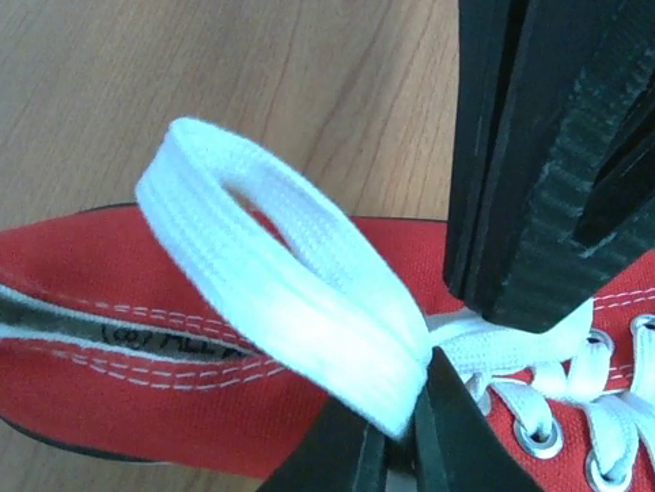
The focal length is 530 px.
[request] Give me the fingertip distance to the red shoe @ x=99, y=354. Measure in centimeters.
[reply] 5.6
